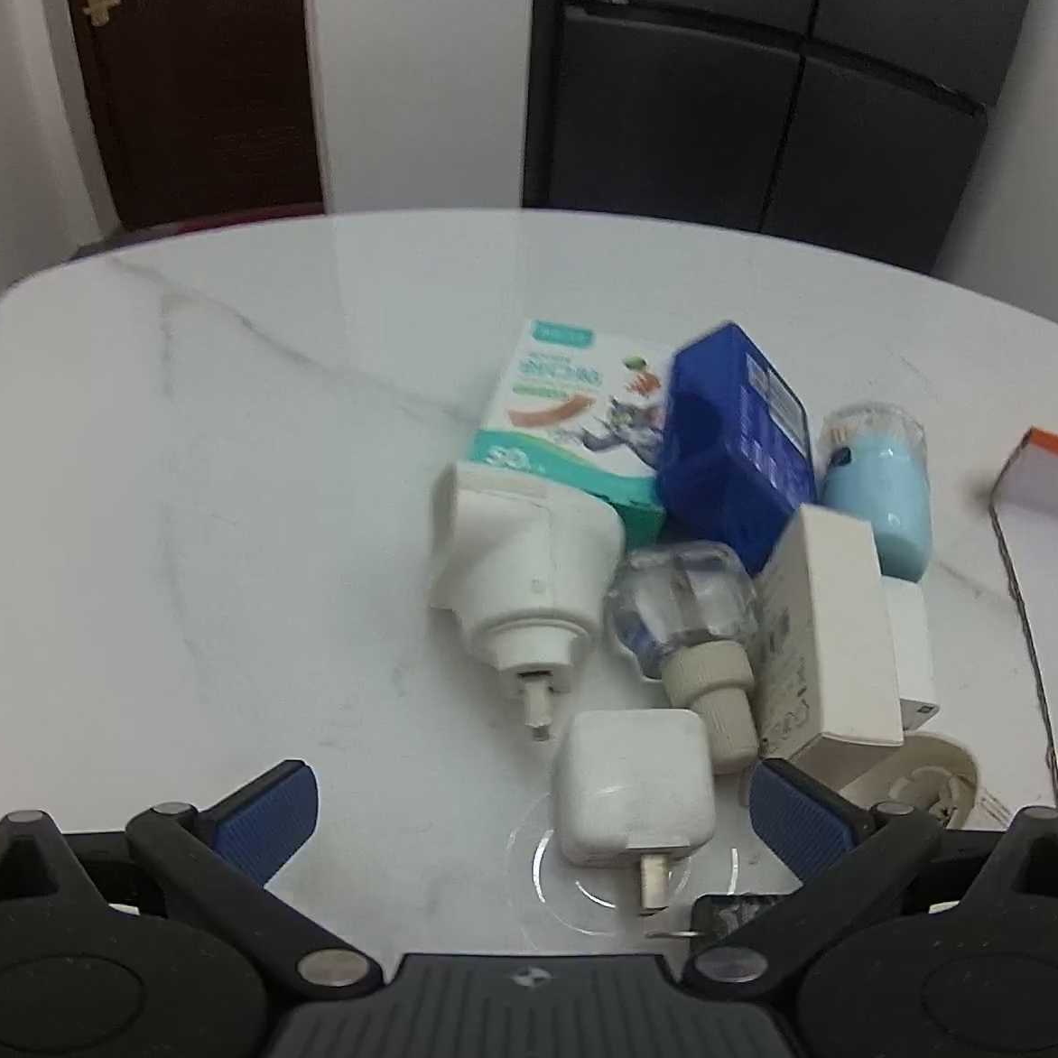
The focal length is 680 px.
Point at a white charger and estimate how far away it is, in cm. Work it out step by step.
Position in the image: (631, 772)
Edge pixels: (556, 815), (714, 808)
Size in pixels = √((714 - 556)² + (815 - 808)²) = 158 px
Physical size ≈ 4.3 cm
Distance from the camera = focal length · physical size / size in pixels = 680 · 4.3 / 158 = 18.5 cm
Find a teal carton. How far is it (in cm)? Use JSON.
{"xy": [576, 410], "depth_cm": 24.8}
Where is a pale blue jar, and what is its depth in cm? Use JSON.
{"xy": [877, 478], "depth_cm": 22.8}
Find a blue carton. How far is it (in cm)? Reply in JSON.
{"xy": [737, 470], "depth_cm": 21.2}
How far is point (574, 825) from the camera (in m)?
0.172
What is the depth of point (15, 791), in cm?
18.3
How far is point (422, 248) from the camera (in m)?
0.366
